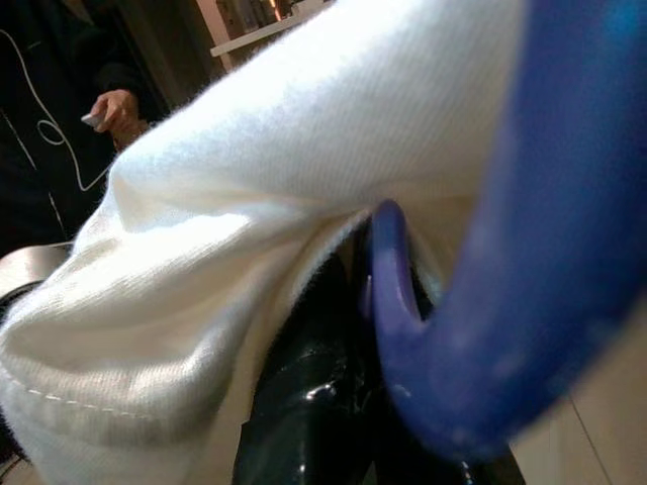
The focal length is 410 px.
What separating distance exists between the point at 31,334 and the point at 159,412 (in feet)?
0.092

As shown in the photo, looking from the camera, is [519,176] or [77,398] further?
[77,398]

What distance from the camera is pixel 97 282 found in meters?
0.081

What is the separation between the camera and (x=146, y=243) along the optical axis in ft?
0.275

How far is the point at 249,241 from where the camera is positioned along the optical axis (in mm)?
67

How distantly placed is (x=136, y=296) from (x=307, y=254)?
3.4cm

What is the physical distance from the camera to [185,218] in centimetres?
7.9

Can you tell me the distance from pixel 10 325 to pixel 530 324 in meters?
0.094

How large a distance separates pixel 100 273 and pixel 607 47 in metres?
0.091

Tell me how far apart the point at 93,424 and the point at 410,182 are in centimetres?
7.4

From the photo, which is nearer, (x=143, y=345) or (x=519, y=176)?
(x=519, y=176)

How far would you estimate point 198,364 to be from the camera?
0.240 feet

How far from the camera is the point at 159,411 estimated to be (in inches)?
2.91

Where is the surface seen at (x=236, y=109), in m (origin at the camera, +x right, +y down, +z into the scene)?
(-0.014, -0.021, 0.066)

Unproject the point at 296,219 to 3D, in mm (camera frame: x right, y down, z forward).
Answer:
(-4, -3, 63)

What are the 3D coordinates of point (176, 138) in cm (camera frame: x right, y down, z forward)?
(-2.6, -1.8, 7.1)

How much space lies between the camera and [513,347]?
0.051 metres

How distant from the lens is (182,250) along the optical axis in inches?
2.90

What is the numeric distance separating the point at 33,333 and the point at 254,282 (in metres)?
0.044

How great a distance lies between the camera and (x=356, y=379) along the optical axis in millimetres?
59
